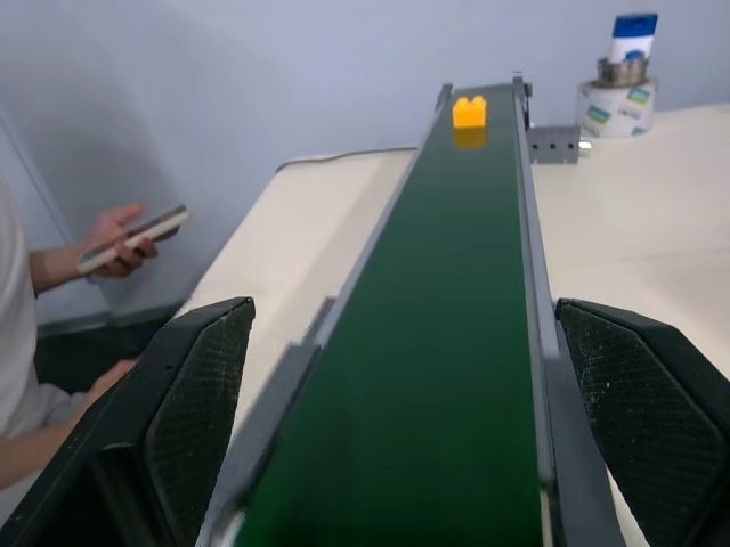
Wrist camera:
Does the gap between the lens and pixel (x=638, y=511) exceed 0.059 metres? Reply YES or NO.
YES

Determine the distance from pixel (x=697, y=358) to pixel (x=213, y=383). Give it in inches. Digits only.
3.1

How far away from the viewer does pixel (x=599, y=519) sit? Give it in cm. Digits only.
9.0

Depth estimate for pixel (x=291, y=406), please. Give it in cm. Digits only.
14.0

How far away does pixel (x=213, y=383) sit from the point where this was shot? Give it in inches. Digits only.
3.1

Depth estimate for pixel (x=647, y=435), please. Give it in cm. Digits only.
7.2

